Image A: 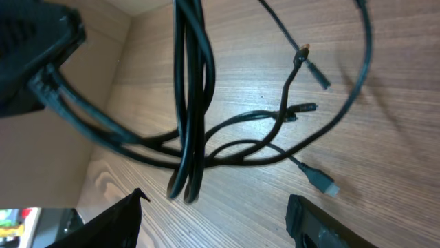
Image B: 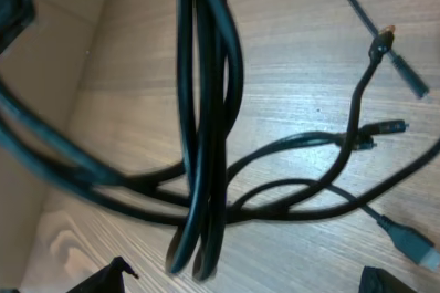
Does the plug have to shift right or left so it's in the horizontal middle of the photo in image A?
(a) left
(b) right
a
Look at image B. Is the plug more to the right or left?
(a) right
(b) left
a
